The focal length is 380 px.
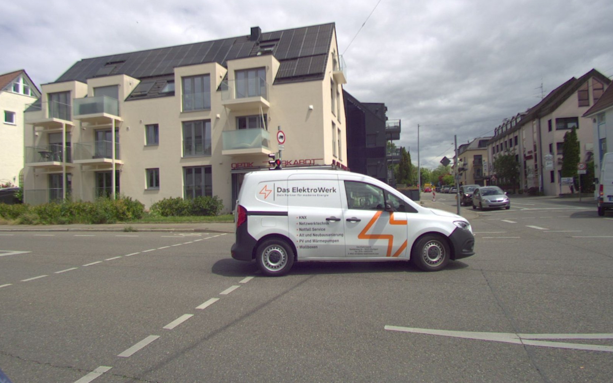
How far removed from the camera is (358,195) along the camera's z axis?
6563 millimetres

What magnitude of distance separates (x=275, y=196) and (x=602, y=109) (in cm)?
3539

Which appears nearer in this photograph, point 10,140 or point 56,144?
point 56,144

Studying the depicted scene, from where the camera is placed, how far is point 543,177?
4938 centimetres

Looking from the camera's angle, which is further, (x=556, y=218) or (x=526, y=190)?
(x=526, y=190)

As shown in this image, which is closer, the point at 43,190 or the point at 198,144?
the point at 198,144

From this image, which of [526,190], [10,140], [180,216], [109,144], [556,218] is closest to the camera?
[556,218]

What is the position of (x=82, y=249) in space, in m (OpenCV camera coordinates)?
(-6.36, 1.59, 10.57)

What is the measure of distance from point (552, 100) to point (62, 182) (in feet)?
167

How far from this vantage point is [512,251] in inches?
314

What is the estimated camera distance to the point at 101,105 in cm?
2294

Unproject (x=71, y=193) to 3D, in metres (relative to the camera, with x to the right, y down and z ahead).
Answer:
(-15.80, 0.14, 24.93)

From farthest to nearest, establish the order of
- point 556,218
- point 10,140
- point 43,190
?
point 10,140 > point 43,190 > point 556,218

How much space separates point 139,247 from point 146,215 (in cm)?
1102

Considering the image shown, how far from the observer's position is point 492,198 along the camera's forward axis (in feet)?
80.1

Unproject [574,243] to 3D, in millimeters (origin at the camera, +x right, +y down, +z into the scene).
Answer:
(5947, 1108, 8735)

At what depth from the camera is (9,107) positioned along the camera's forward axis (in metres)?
35.8

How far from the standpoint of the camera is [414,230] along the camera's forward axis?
678 cm

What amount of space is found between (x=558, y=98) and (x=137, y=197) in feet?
155

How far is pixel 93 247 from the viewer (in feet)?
35.3

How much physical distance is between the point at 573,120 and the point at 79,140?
51.1 m

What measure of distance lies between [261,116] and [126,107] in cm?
970

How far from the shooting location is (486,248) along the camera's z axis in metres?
8.43
